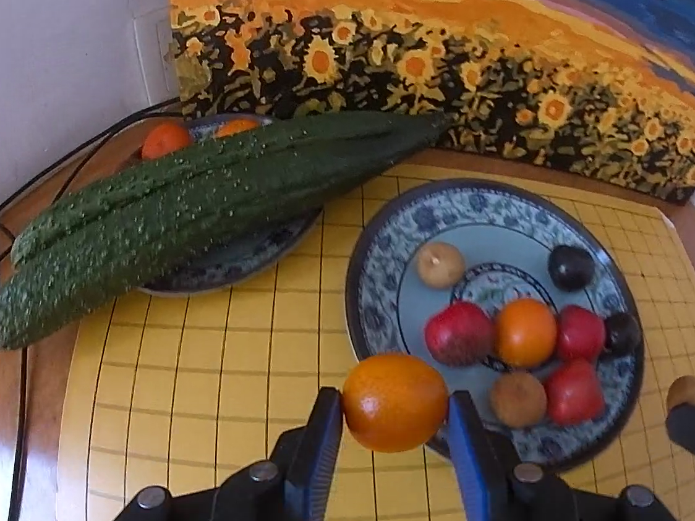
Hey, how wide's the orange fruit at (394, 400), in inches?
Approximately 1.3 inches.
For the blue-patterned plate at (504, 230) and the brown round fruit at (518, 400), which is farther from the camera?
I'd go with the blue-patterned plate.
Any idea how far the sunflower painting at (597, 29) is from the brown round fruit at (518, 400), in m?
Estimated: 0.248 meters.
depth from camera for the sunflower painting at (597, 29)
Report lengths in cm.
The sunflower painting at (597, 29) sits about 18.0 centimeters away.
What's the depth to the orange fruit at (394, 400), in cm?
The depth is 10.9 centimeters.
